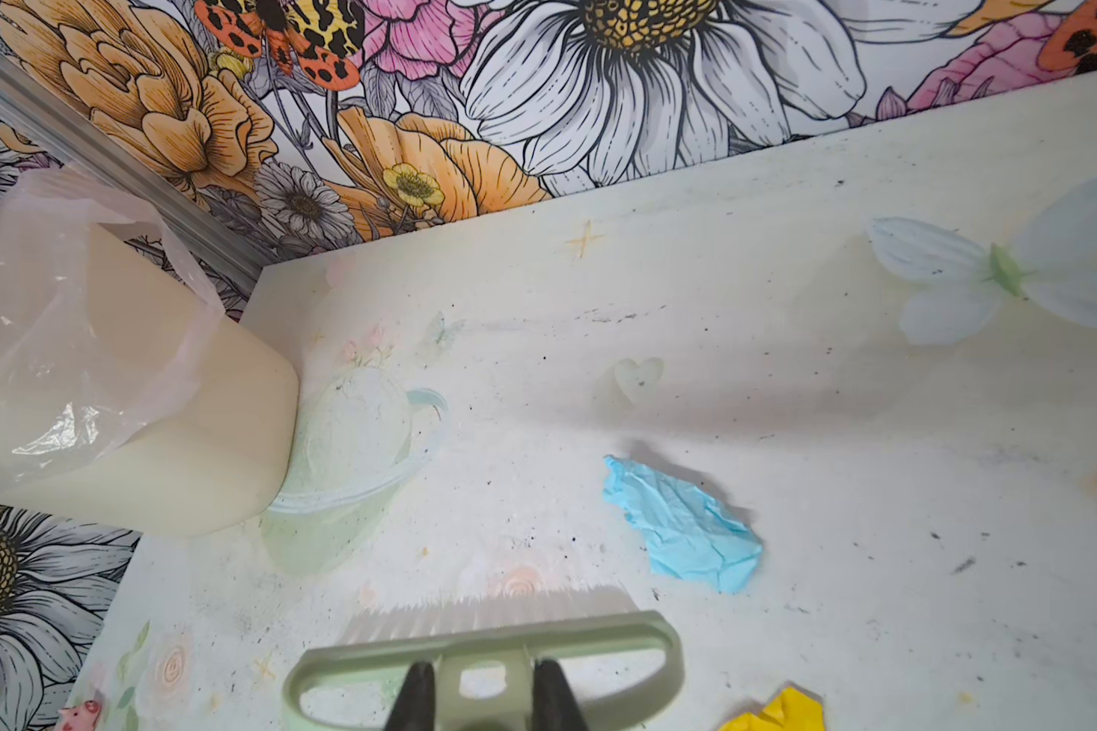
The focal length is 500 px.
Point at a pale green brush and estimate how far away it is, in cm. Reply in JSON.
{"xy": [511, 631], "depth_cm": 10.3}
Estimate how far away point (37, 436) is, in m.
0.324
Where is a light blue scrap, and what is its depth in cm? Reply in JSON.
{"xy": [706, 547], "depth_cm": 26.5}
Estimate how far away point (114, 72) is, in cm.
50.0
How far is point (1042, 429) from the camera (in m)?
0.224
